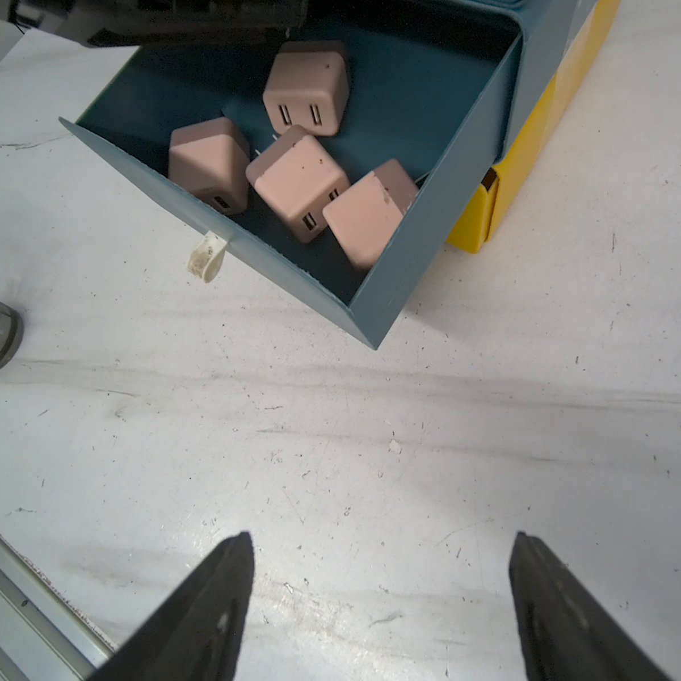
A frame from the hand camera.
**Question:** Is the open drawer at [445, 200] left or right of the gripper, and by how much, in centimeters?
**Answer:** Around 2.7 centimeters to the right.

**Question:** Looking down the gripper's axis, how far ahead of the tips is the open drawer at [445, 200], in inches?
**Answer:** The open drawer at [445, 200]: 4.6 inches.

